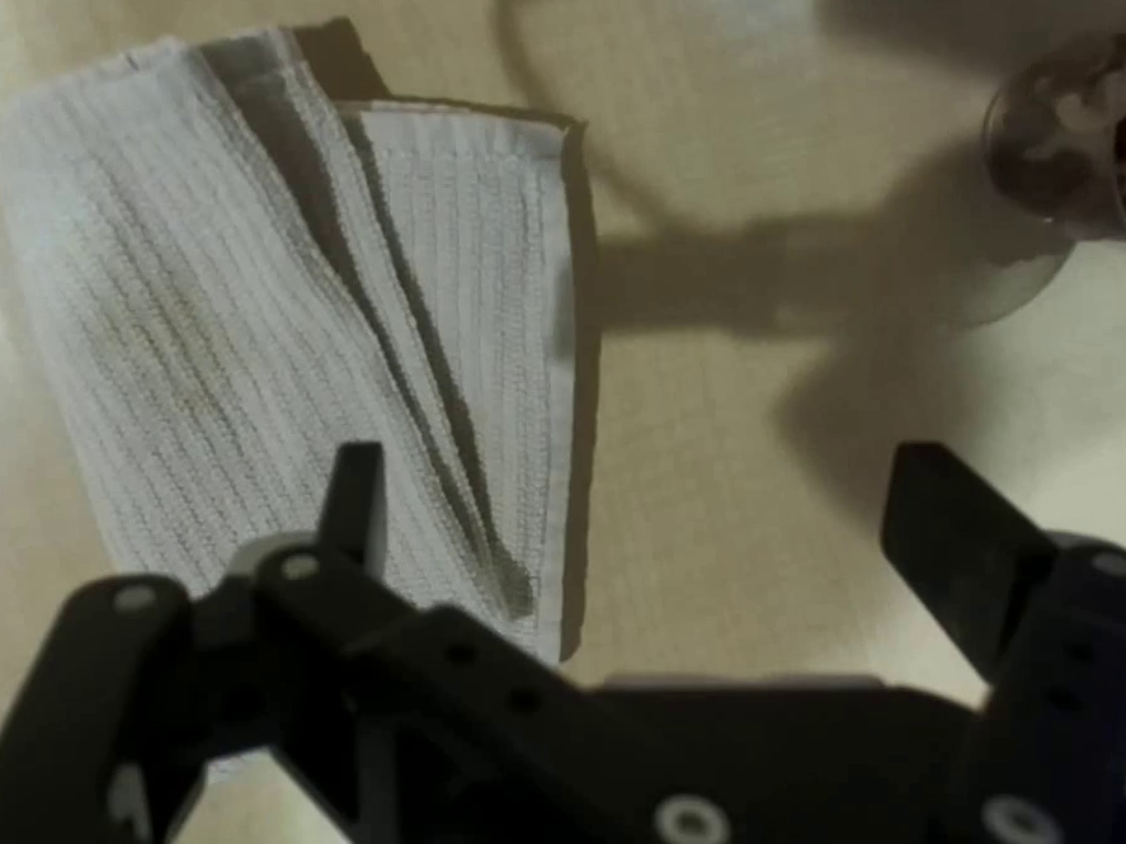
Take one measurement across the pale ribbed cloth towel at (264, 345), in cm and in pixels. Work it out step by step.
Actual size ≈ 13.9 cm
Endpoints: (38, 345), (557, 345)
Apparent size = 557 - 38 = 519 px
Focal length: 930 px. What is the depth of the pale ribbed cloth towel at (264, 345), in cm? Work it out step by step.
Distance from the camera = focal length × actual size / apparent size = 930 × 13.9 / 519 = 24.9 cm
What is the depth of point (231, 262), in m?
0.23
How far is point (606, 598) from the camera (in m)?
0.31
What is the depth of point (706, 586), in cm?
31.3
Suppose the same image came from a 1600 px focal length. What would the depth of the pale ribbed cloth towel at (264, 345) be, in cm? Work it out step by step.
Distance from the camera = focal length × actual size / apparent size = 1600 × 13.9 / 519 = 42.9 cm
